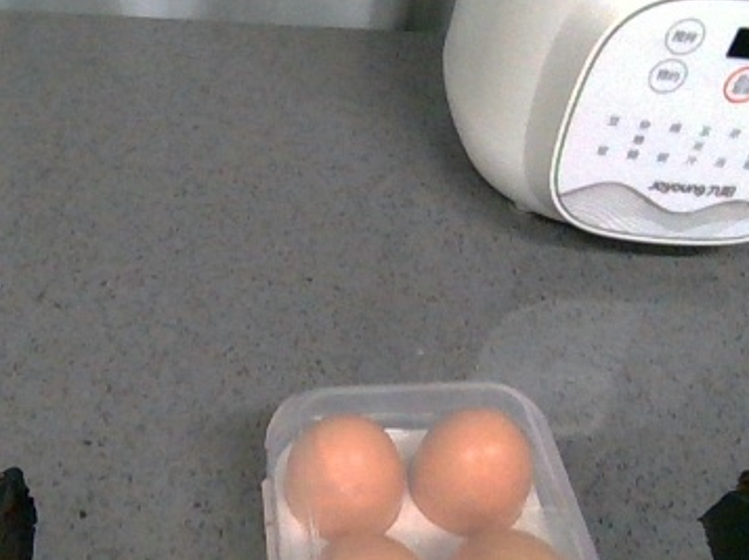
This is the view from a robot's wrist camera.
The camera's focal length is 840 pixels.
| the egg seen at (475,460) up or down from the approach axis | Down |
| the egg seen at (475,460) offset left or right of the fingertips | Right: 53 millimetres |
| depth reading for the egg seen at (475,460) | 294 millimetres |
